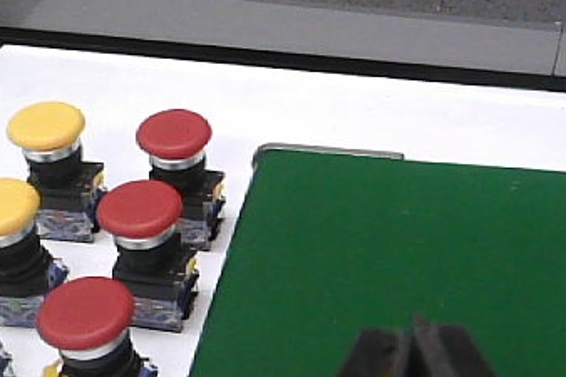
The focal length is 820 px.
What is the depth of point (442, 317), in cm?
35.4
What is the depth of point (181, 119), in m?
0.44
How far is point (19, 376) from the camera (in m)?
0.40
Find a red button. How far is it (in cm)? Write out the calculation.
Pixel: (86, 312)
Endpoints: (39, 313), (133, 313)
Apparent span = 133 - 39 = 94 px
Real span ~ 3.7 cm
Distance = focal length * real span / apparent span = 820 * 3.7 / 94 = 32.3 cm
